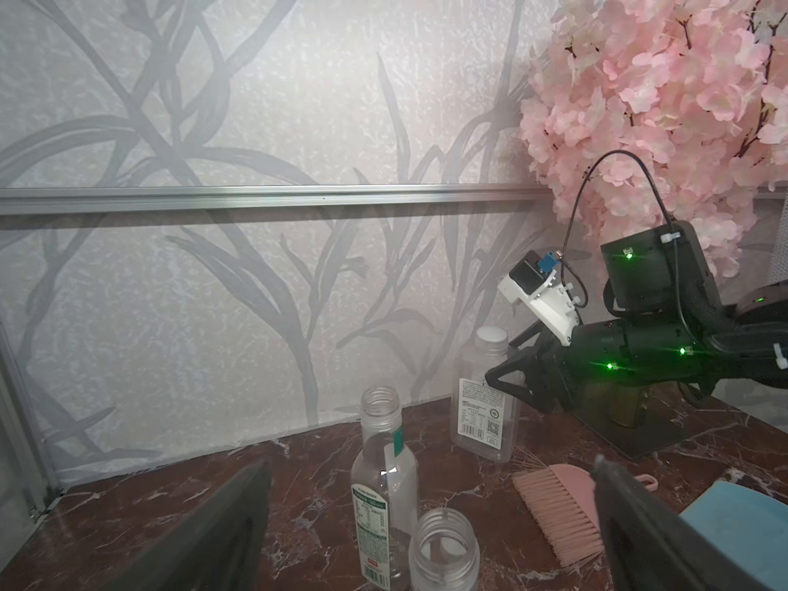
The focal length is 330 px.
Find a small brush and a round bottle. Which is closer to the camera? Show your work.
Small brush: at (557, 489), depth ≈ 45.8 cm
Round bottle: at (443, 548), depth ≈ 19.1 cm
Comparison: 19.1 < 45.8
Closer to the camera: round bottle
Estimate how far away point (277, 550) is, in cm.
39.3
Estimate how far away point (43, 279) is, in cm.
45.3
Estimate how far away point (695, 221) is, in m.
0.43
